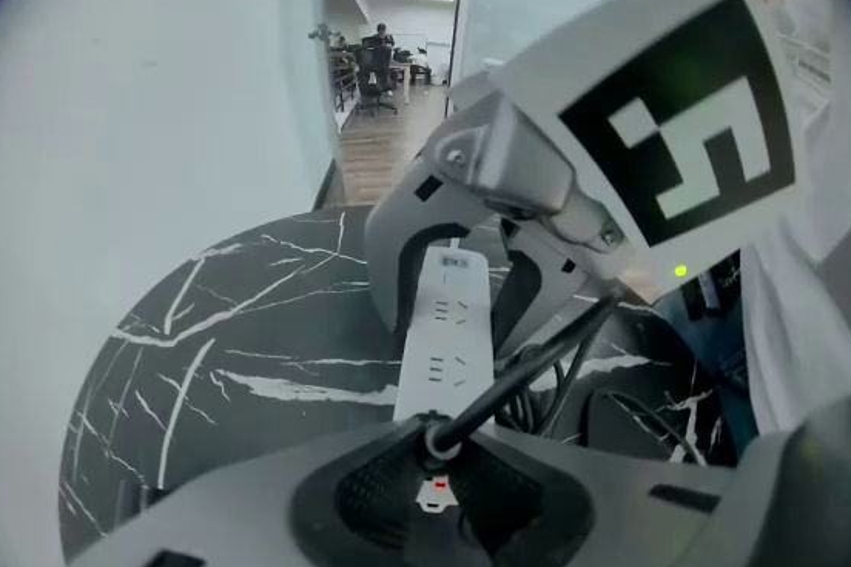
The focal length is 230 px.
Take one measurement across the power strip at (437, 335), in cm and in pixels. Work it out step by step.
Actual size: about 5.4 cm
Edges: (408, 331), (491, 344)
Size in pixels = sqrt((491 - 408)^2 + (344 - 331)^2) = 84 px
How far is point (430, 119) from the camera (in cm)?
266.0
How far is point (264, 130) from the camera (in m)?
0.658
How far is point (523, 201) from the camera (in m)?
0.068
